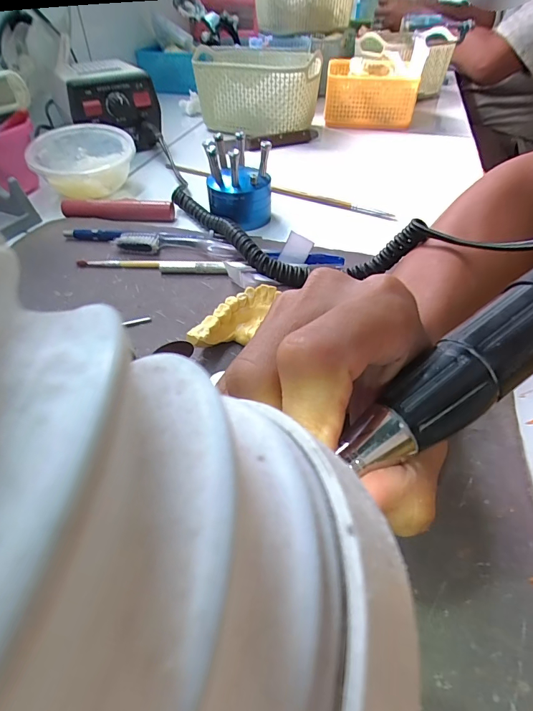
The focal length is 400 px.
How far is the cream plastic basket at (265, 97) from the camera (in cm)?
57.4
